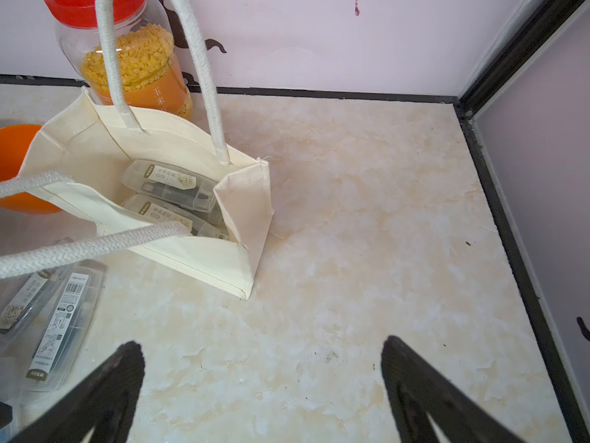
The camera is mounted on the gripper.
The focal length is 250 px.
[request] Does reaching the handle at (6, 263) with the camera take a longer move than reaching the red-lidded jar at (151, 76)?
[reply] no
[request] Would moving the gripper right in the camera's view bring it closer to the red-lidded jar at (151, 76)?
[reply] no
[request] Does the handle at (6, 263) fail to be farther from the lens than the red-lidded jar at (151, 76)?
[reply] yes
